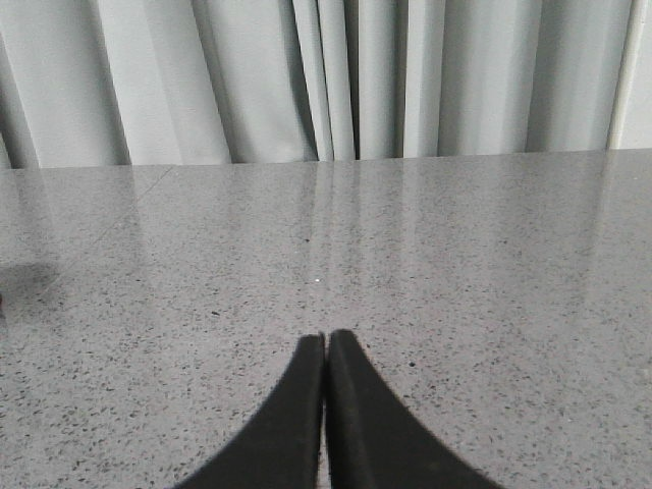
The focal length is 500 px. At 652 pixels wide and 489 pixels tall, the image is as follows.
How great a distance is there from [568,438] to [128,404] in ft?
0.670

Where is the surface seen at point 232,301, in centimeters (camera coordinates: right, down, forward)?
(-6.5, 4.5, 33.3)

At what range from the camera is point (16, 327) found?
1.025 feet

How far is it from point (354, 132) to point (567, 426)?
505 mm

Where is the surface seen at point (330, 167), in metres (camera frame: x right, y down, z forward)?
(0.001, -0.083, 0.620)

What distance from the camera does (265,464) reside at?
6.6cm

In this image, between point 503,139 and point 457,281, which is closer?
point 457,281

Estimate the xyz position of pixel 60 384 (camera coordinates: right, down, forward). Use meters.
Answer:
(-0.140, 0.078, 0.262)

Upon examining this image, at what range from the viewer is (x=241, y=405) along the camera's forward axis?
0.798 feet

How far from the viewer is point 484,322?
30.1cm

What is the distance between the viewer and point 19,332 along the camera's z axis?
1.009 feet

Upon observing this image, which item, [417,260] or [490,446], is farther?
[417,260]

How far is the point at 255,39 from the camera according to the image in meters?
0.634

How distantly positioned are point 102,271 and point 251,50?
0.376m

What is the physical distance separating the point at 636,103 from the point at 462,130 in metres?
0.211

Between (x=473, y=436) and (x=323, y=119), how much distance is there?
1.616 ft

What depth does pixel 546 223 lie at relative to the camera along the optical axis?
437mm

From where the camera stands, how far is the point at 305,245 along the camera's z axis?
41.3cm

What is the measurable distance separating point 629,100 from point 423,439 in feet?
2.263

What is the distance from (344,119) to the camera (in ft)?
2.123

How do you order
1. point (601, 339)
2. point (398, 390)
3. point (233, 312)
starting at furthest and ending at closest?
point (233, 312)
point (601, 339)
point (398, 390)

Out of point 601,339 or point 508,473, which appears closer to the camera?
point 508,473

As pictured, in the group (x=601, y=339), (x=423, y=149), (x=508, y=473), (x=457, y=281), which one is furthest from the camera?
(x=423, y=149)
